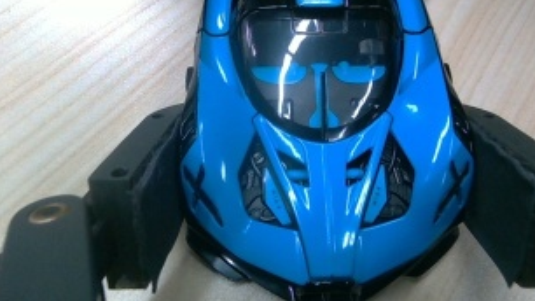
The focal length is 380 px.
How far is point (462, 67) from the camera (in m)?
0.126
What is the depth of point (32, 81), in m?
0.122
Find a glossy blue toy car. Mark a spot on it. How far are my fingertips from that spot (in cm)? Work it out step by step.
Where the fingertips would meet: pixel (314, 130), depth ≈ 11.4 cm
Glossy blue toy car: pixel (326, 144), depth ≈ 7.7 cm
Forward = object depth − fingertip depth = 7.7 − 11.4 = -3.7 cm
Right of the fingertips ≈ -0.1 cm
Down from the fingertips ≈ 0.0 cm
Total distance = √(forward² + right² + down²) = √((-3.7)² + (-0.1)² + 0.0²) = 3.7 cm
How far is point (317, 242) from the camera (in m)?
0.071
